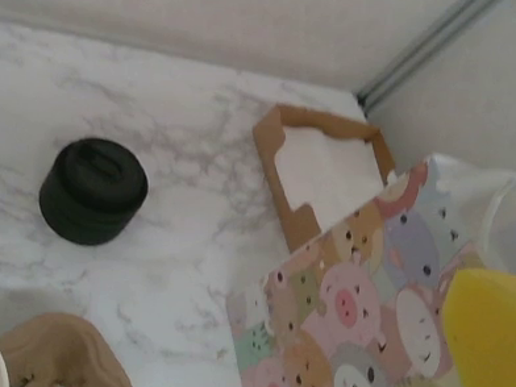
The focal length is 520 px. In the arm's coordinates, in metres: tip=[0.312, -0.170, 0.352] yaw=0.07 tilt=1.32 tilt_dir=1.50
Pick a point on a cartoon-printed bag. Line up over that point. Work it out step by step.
Cartoon-printed bag: at (346, 363)
Spot straight below the gripper: below the image
Offset right in the image: about 0.230 m
Offset up in the image: about 0.086 m
Image right, in the arm's axes = (cos(yaw), sin(yaw)) = (cos(0.07), sin(0.07)) = (0.998, 0.070)
Image up, in the arm's axes = (-sin(yaw), cos(yaw)) = (-0.070, 0.998)
Move = offset right * image right + offset up * image up = 0.230 * (0.998, 0.070) + 0.086 * (-0.070, 0.998) = (0.224, 0.102) m
Goal = tip + move = (0.312, -0.170) + (0.224, 0.102) = (0.536, -0.068) m
Distance to move = sqrt(0.224^2 + 0.102^2) = 0.246 m
Already lined up (within 0.02 m)? 0.246 >= 0.02, so no
